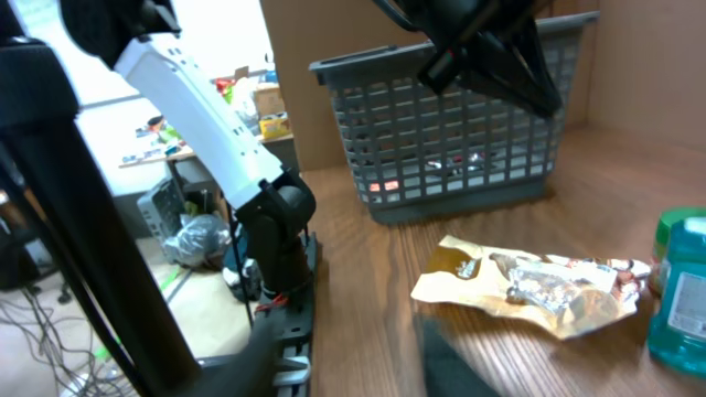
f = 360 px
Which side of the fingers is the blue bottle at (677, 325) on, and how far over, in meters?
0.271 right
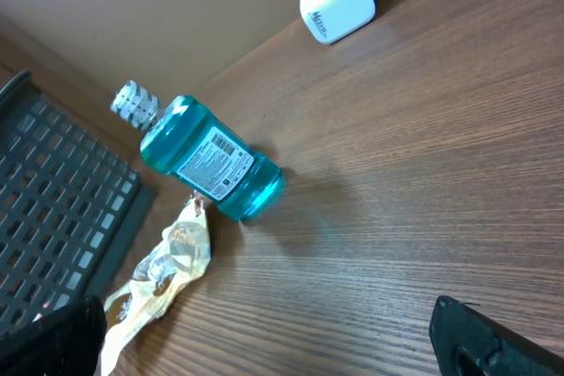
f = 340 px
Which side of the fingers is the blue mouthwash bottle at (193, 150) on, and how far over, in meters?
0.071 left
